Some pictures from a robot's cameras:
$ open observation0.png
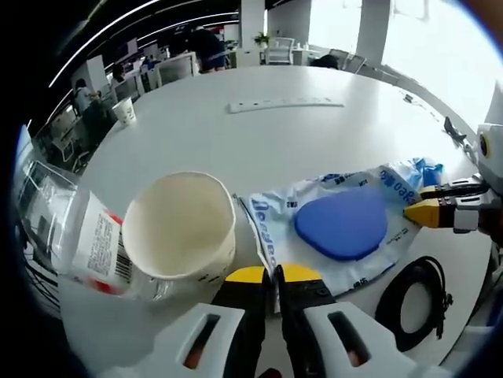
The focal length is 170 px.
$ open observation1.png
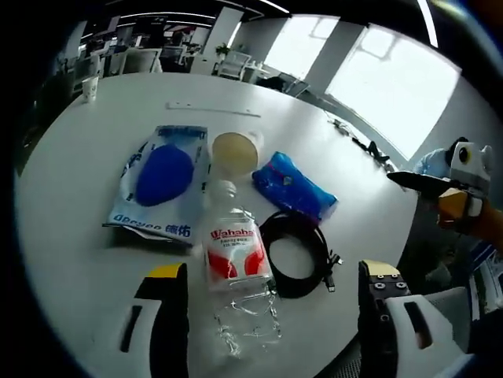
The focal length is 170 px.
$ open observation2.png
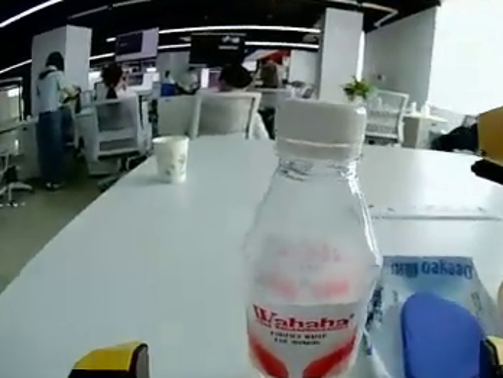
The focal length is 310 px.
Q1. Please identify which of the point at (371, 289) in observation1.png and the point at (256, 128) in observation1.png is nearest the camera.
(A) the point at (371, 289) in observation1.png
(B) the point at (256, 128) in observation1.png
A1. (A)

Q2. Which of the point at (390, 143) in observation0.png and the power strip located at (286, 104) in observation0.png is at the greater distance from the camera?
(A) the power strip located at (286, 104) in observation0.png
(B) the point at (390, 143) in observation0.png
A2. (A)

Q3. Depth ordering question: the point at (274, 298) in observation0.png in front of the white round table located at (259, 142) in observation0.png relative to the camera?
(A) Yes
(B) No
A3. (A)

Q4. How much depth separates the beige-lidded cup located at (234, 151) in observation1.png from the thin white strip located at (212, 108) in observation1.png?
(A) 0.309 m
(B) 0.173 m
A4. (B)

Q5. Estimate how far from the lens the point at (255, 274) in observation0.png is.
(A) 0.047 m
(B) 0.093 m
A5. (B)

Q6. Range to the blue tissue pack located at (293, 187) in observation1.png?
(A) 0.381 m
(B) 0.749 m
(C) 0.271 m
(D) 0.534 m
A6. (C)

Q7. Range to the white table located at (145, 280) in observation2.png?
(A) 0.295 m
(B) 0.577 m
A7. (A)

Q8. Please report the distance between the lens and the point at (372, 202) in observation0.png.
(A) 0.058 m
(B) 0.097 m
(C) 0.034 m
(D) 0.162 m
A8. (D)

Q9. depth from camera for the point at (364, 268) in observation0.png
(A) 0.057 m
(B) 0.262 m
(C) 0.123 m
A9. (C)

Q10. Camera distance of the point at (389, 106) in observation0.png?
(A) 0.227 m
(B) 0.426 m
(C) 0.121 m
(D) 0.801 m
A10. (B)

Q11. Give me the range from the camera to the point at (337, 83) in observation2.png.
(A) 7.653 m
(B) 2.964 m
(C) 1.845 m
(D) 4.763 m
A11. (D)

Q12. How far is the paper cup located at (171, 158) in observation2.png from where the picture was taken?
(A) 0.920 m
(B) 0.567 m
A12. (B)

